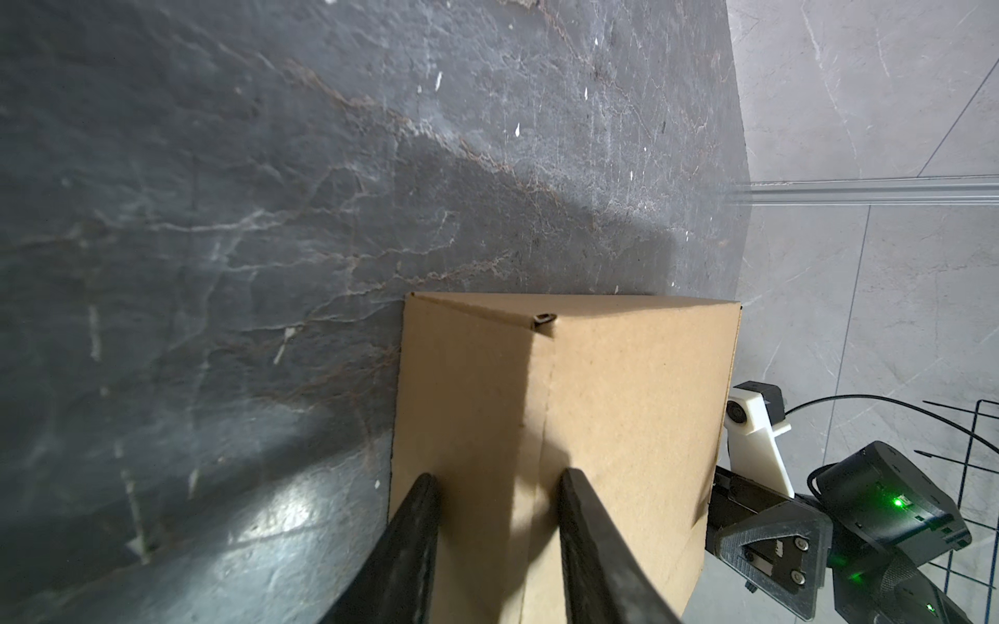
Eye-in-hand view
**Fingertips: closer than 4 in to the cardboard at (622, 405)? (Y/N)**
Y

